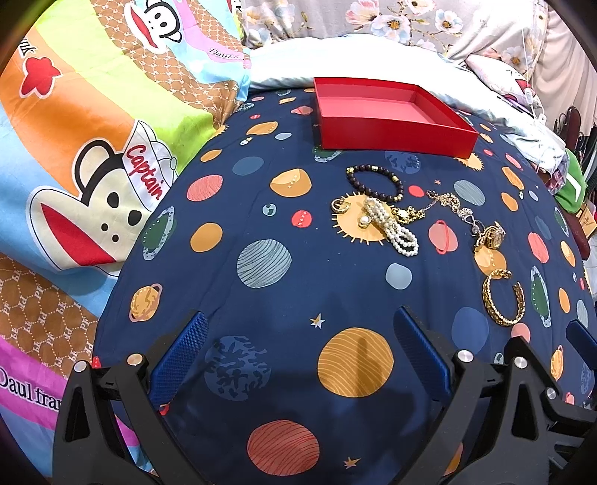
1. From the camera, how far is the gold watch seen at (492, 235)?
Depth: 7.1 inches.
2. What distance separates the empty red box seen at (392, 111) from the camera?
Its depth is about 14.7 inches.
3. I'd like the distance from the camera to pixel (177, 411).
Pixel (177, 411) sits about 4.7 inches away.
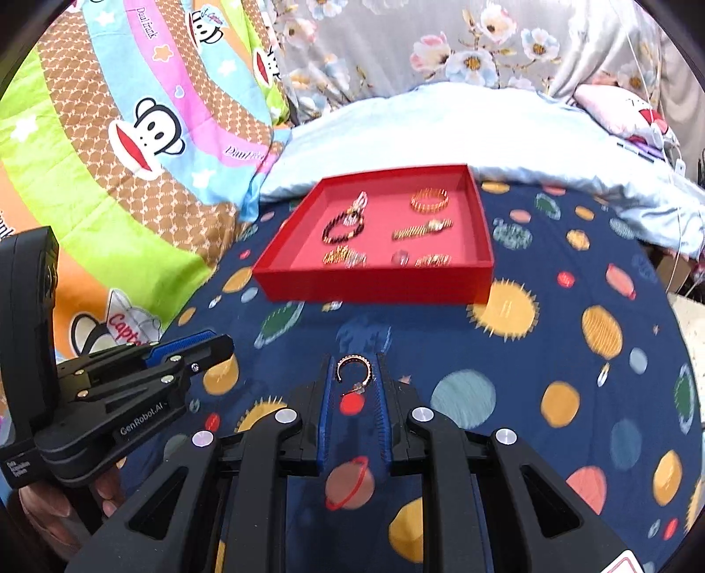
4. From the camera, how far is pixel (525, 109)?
Depth: 25.5 inches.
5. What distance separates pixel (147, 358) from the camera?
Its depth is about 5.5 inches.
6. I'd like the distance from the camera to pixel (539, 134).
Pixel (539, 134) sits about 18.2 inches away.
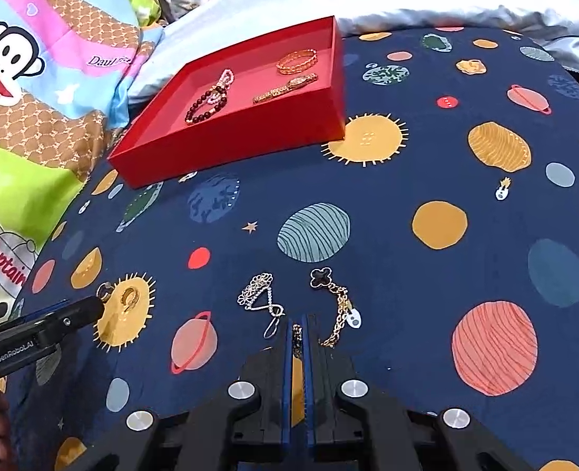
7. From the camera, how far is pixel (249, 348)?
Depth: 6.9 inches.
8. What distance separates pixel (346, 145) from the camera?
Its depth is about 10.0 inches.
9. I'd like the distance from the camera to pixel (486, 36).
Pixel (486, 36) sits about 12.7 inches away.
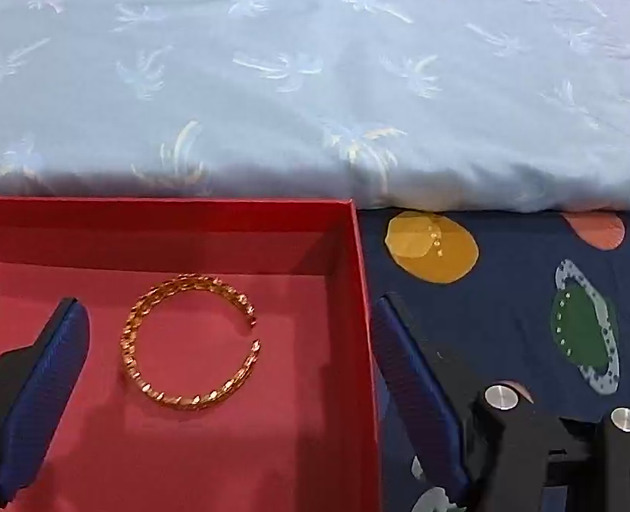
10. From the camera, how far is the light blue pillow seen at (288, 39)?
Depth: 10.4 inches.
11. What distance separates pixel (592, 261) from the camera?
Its depth is about 9.0 inches.
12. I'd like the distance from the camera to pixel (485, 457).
Pixel (485, 457) sits about 2.9 inches away.
